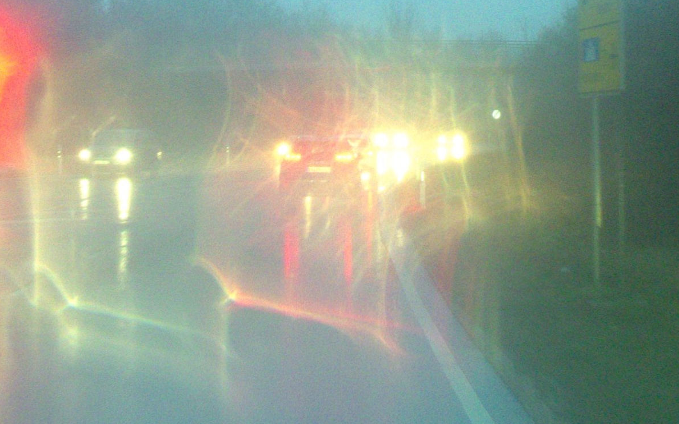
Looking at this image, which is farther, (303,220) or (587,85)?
(303,220)

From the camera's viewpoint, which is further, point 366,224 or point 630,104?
point 366,224

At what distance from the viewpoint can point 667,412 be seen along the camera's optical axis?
36.7 feet

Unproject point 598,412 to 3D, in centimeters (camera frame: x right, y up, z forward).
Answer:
(148, -114, 1126)

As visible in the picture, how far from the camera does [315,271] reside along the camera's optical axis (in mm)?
41856

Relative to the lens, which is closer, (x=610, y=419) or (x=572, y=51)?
(x=610, y=419)

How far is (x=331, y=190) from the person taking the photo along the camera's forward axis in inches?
1639

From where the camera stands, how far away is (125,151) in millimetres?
66469

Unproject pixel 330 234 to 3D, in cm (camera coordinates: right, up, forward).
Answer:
(-20, -47, 4159)

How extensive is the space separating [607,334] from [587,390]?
2.57 m

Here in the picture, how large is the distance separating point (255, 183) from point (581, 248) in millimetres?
14183

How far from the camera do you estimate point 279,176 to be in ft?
137

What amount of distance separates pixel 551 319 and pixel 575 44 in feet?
11.6

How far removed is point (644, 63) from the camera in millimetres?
18320

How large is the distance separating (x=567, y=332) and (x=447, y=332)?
112cm

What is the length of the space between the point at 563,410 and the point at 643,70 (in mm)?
7314

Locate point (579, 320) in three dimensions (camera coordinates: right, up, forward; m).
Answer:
(2.05, -0.92, 16.84)

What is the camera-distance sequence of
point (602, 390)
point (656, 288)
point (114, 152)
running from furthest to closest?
point (114, 152) → point (656, 288) → point (602, 390)

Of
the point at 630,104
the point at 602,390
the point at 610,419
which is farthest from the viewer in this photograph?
the point at 630,104

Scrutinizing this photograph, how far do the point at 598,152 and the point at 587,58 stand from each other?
1.02 meters

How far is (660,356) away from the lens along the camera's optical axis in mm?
13829

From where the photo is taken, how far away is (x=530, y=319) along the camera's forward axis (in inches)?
707

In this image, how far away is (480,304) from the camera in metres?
18.0
